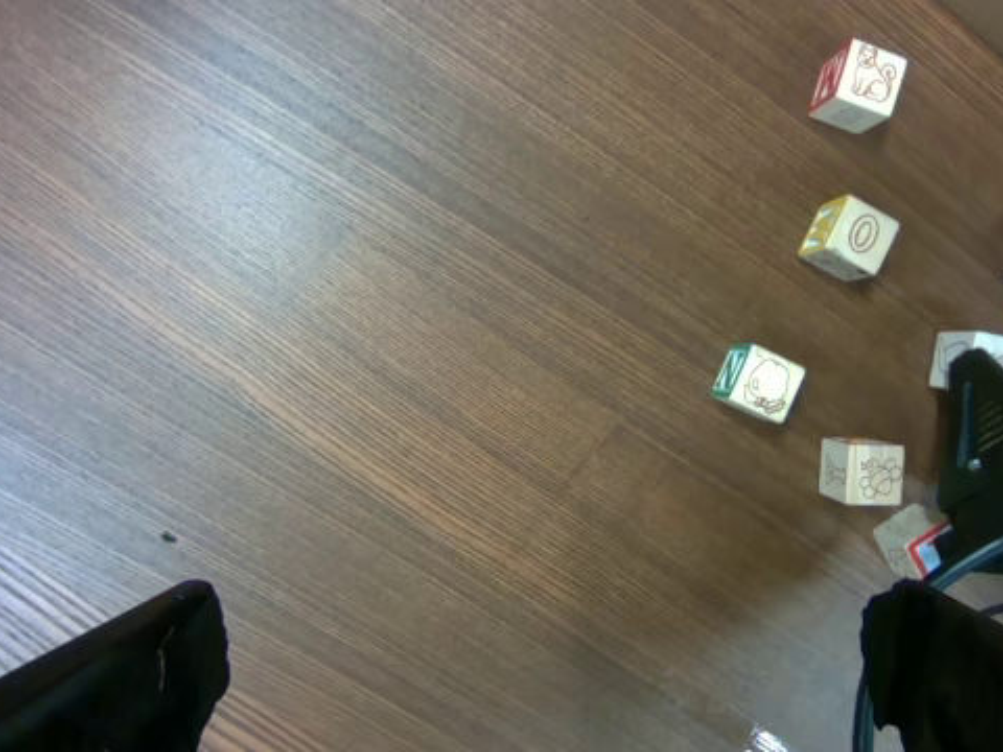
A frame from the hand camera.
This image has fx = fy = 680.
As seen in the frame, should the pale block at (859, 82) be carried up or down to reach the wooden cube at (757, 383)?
down
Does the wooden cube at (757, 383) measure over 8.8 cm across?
nope
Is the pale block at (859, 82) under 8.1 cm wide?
yep
